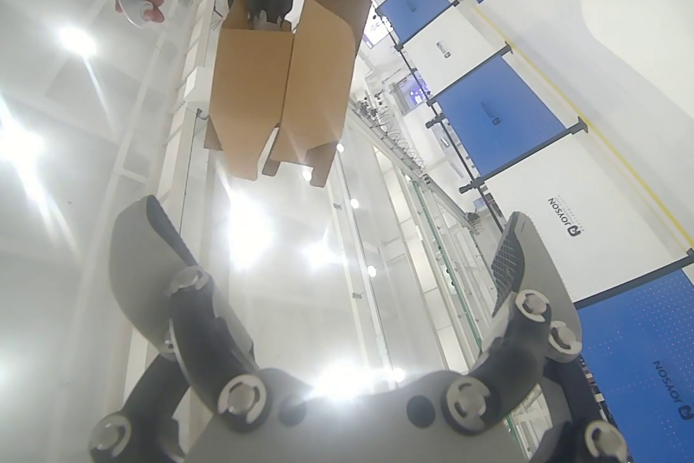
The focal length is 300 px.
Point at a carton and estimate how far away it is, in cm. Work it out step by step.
Pixel: (290, 81)
Opposite edges: (215, 60), (349, 89)
Size in pixels = √((349 - 215)² + (89 - 60)²) = 137 px
Actual size ≈ 13.0 cm
Depth = focal length × actual size / size in pixels = 300 × 13.0 / 137 = 28.5 cm
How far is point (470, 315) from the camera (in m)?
5.68
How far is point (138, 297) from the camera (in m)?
0.08
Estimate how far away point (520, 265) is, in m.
0.09
